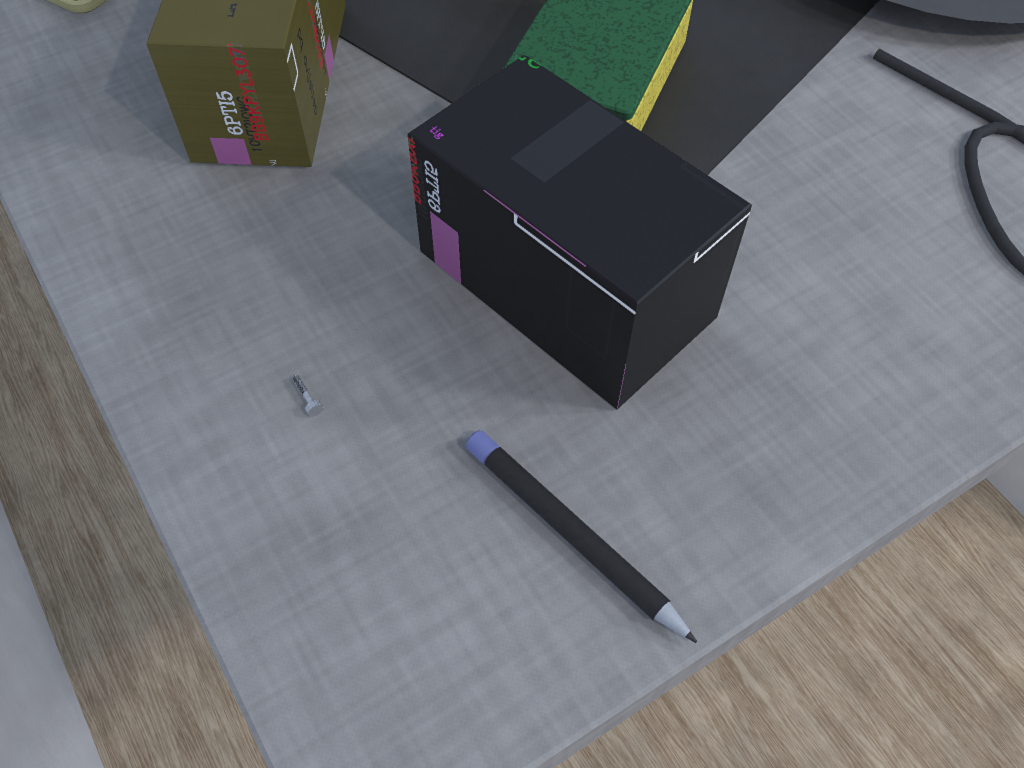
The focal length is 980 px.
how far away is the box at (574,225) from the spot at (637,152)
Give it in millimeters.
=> approximately 47mm
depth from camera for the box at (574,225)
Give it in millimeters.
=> approximately 372mm
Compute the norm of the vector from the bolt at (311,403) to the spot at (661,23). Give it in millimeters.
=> approximately 261mm
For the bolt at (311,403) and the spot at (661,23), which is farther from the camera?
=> the spot at (661,23)
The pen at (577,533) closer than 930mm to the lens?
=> yes
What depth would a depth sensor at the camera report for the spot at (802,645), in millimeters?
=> approximately 1108mm
